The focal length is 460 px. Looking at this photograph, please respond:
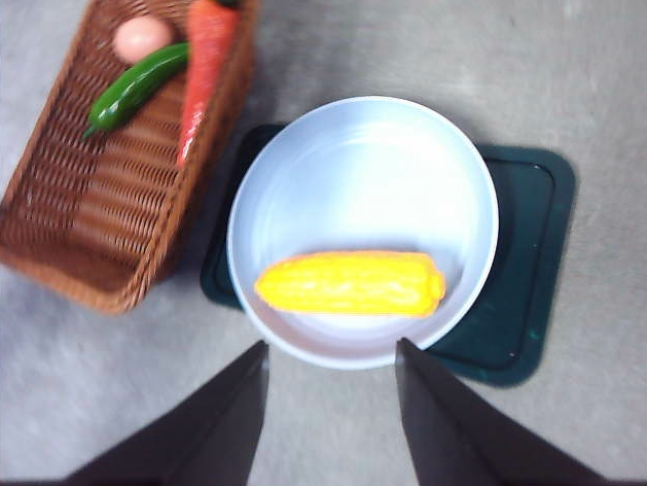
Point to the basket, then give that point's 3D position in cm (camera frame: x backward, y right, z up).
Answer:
(118, 173), at (-45.0, -19.6, 6.7)

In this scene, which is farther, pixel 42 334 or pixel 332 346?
pixel 42 334

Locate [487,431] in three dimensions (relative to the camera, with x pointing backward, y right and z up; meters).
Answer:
(-0.076, 0.027, -0.031)

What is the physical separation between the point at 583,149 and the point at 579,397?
160mm

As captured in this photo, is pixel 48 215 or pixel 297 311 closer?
pixel 297 311

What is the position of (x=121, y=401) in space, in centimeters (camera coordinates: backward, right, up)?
(-40.2, -17.2, -13.5)

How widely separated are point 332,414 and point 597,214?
0.224 m

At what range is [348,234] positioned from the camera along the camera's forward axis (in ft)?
1.170

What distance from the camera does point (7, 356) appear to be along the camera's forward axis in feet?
1.529

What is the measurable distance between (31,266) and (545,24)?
44.7 cm

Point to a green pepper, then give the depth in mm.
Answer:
[137, 84], 426 mm

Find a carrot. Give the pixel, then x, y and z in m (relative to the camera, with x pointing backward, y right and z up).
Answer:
(205,69), at (-0.372, -0.094, 0.138)

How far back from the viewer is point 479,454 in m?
0.070

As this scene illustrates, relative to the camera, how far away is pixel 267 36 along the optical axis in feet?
1.425

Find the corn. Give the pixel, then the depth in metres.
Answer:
(350, 282), 0.299 metres

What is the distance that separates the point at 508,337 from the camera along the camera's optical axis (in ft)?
0.979

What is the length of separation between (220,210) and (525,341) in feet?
0.856

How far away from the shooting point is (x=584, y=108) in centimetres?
31.6

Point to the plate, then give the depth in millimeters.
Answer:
[364,173], 363 millimeters

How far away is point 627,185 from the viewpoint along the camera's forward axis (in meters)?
0.295

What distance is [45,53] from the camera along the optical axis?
0.560m

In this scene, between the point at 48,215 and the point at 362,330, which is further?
the point at 48,215
